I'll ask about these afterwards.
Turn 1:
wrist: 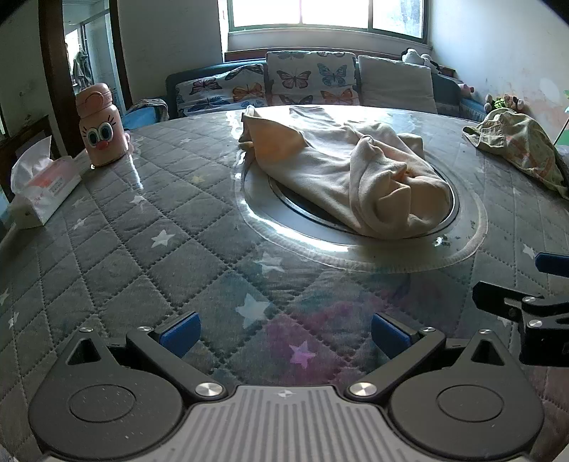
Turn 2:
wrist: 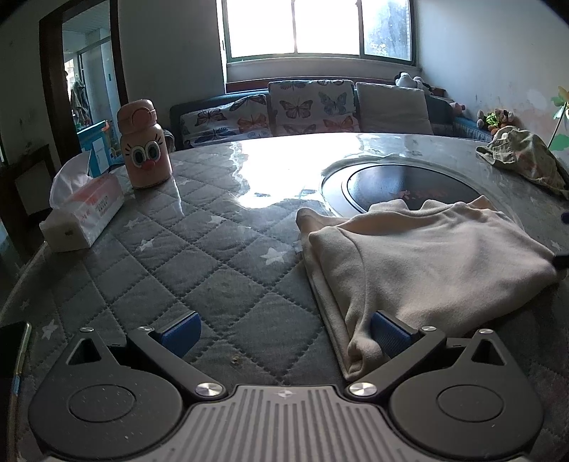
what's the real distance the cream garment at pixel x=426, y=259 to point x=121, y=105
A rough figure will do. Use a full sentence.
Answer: A straight line from the cream garment at pixel x=426, y=259 to point x=121, y=105 would be 2278 millimetres long.
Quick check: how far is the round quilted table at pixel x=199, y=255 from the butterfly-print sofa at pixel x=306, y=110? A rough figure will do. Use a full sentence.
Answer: The round quilted table at pixel x=199, y=255 and the butterfly-print sofa at pixel x=306, y=110 sit about 1688 millimetres from each other.
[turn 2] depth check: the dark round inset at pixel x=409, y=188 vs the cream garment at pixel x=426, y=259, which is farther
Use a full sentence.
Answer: Between the dark round inset at pixel x=409, y=188 and the cream garment at pixel x=426, y=259, the more distant from the lens is the dark round inset.
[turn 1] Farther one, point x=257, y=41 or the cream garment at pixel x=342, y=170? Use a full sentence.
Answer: Of point x=257, y=41 and the cream garment at pixel x=342, y=170, the more distant from the viewpoint is point x=257, y=41.
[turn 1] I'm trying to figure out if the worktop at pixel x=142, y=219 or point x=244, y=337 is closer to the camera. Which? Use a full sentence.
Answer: Between the worktop at pixel x=142, y=219 and point x=244, y=337, the one more in the foreground is point x=244, y=337.
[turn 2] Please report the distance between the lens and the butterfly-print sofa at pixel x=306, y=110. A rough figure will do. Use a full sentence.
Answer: The estimated depth of the butterfly-print sofa at pixel x=306, y=110 from the camera is 1620 millimetres.
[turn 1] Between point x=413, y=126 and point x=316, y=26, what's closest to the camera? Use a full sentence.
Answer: Of point x=413, y=126 and point x=316, y=26, nearest the camera position is point x=413, y=126.
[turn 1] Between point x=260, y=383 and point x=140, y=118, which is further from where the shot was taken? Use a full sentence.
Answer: Of point x=140, y=118 and point x=260, y=383, the camera is farther from point x=140, y=118.
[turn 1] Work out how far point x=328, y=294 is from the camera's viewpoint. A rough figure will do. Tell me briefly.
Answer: The camera depth at point x=328, y=294 is 171 millimetres.
